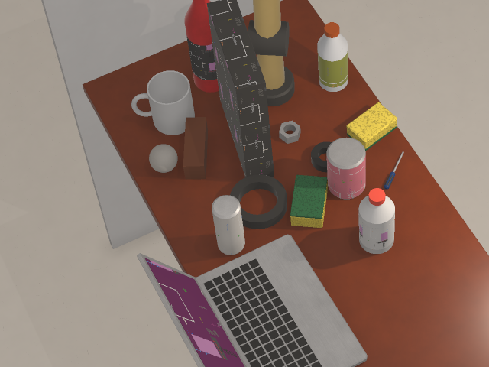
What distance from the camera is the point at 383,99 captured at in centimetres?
391.5

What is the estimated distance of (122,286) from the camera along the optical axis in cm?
363.4

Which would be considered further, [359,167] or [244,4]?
[244,4]

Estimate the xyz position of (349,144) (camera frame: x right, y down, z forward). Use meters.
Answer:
(0.200, -0.073, 2.679)

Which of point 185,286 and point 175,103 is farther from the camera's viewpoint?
point 175,103

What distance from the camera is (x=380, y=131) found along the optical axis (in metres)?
2.79

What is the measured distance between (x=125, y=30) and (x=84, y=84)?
198mm

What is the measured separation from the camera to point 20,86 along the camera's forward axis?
403.4 cm

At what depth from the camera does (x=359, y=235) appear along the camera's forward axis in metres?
2.66

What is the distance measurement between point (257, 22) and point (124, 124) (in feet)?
1.21

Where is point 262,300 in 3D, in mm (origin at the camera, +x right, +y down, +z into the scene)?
(33, 216, 2613)

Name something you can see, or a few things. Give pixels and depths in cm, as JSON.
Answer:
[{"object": "nut", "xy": [289, 136], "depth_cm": 281.2}, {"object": "ball", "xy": [163, 158], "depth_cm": 276.5}]

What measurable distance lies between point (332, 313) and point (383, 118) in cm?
44.2

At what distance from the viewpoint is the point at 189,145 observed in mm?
2786

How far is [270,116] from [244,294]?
0.42 meters

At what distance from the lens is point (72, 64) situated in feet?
10.12

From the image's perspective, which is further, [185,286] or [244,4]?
[244,4]

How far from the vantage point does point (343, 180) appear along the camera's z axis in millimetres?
2686
